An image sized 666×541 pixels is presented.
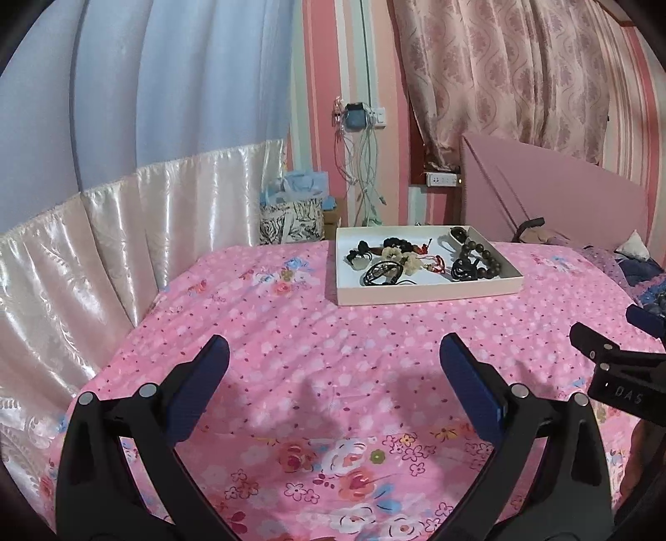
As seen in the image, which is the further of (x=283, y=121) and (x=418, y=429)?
(x=283, y=121)

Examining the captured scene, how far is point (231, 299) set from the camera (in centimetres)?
39.2

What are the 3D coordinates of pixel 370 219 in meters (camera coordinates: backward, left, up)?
(-1.159, -0.171, 0.210)

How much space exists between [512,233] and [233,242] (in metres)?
1.176

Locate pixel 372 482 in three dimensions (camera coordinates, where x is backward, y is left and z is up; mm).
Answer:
(-157, -33, -183)

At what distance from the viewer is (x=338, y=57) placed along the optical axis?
859 mm

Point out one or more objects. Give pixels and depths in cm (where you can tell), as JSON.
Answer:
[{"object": "shallow white tray", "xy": [429, 292], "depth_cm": 36.9}, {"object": "dark wooden bead bracelet", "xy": [479, 256]}]

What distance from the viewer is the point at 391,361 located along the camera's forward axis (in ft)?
0.933

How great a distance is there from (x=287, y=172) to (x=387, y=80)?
63.1 cm

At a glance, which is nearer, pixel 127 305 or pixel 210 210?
pixel 127 305

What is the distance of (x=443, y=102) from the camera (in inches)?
34.99

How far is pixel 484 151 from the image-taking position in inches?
36.13

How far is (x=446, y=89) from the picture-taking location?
84.9cm

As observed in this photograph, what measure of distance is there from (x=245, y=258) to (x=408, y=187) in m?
0.866

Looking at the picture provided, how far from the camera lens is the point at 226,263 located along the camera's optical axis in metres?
0.514

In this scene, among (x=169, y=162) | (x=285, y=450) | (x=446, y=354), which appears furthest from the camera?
(x=169, y=162)

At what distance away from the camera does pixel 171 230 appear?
1.497ft

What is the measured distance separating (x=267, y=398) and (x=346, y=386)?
87 mm
